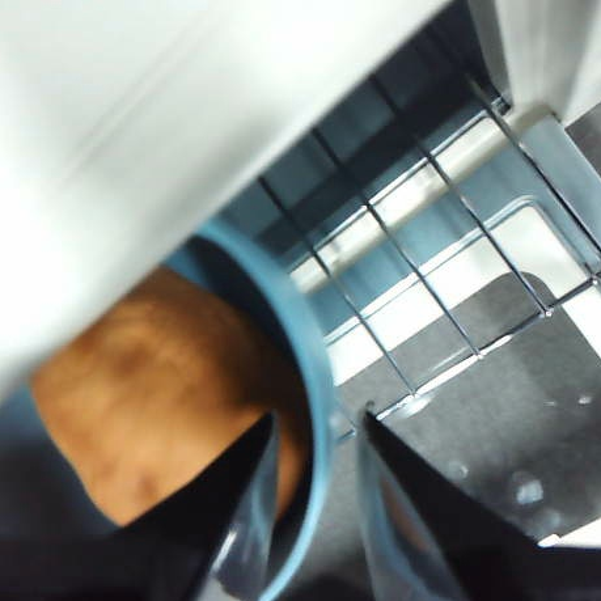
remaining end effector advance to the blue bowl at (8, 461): 4.3 cm
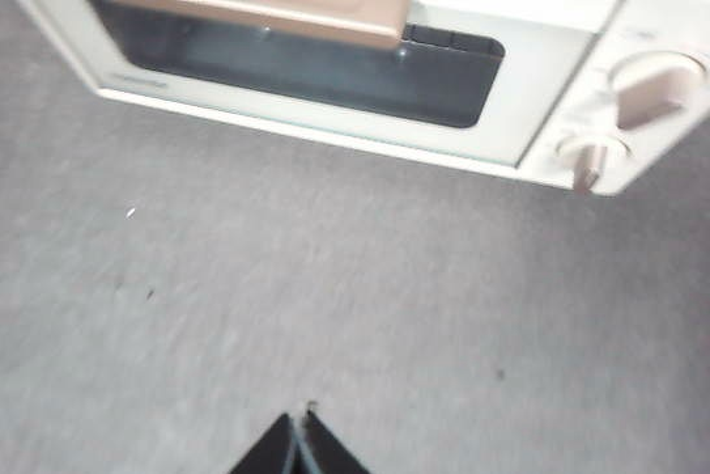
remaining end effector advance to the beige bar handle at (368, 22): 14.8 cm
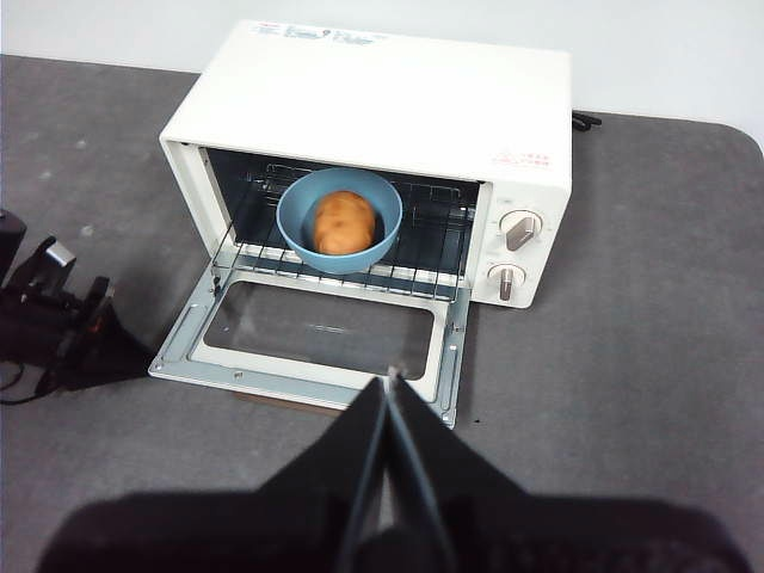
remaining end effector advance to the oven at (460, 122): 38.9 cm
